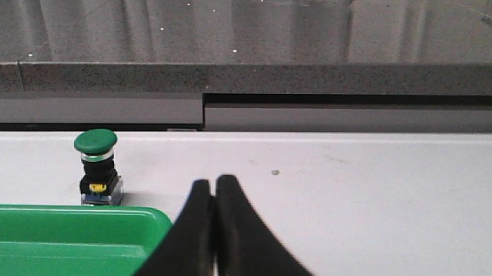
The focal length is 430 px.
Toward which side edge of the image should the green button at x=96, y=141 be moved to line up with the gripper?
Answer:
right
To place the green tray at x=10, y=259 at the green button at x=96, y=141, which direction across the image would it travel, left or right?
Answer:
right
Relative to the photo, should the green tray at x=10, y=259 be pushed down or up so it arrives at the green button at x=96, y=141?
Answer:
up
